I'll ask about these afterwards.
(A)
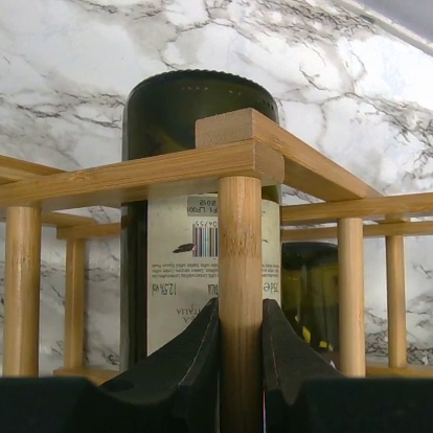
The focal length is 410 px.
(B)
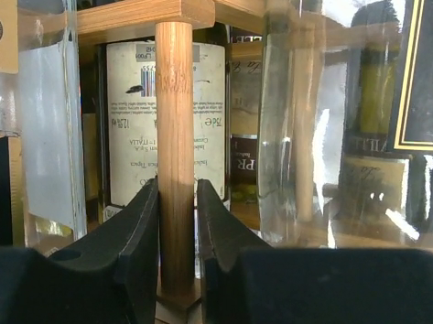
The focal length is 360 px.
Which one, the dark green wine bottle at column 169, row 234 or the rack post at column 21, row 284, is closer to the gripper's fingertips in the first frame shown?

The dark green wine bottle

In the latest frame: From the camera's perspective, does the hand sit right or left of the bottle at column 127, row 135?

Right

